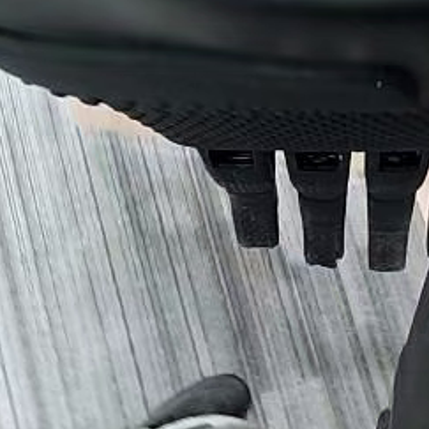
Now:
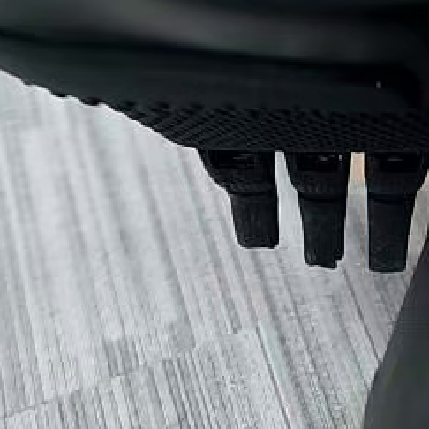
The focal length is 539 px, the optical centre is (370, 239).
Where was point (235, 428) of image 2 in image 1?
out of view
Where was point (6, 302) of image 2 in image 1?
out of view
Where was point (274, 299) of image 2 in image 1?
[10, 247]
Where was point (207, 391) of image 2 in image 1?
out of view
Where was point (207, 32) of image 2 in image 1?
on the gripper
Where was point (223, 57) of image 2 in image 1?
on the gripper
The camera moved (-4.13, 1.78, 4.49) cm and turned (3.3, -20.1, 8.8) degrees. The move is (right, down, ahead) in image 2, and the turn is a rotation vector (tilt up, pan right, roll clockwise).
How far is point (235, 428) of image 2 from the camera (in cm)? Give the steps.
Same point in image 1: out of view, so can't triangulate
Depth by eye ≈ 58.0 cm
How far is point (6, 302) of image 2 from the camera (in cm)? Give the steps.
Same point in image 1: out of view, so can't triangulate
Depth by eye ≈ 63.6 cm
